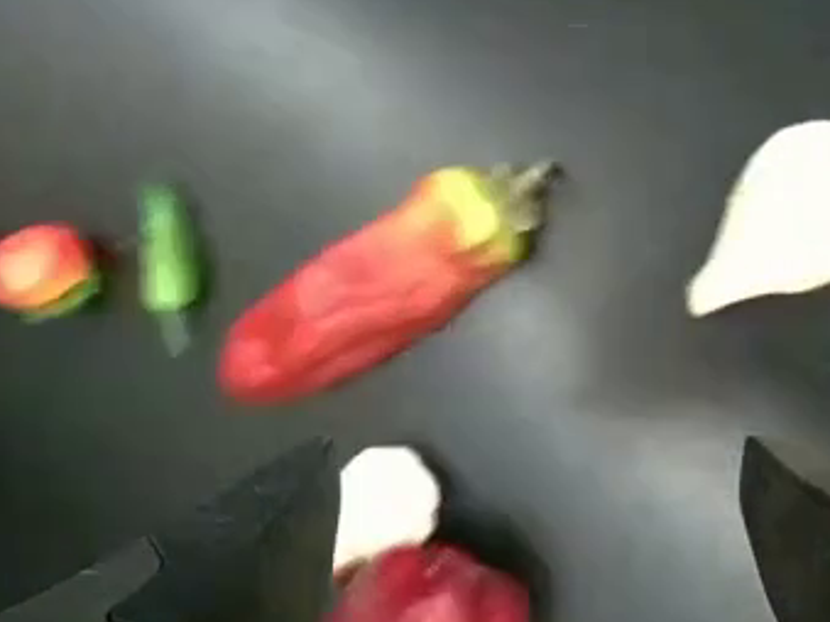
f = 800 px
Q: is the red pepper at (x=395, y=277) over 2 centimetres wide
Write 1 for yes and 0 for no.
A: 1
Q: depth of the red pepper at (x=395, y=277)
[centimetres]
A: The camera is 25 centimetres from the red pepper at (x=395, y=277).
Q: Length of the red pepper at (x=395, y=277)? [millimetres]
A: About 134 millimetres.
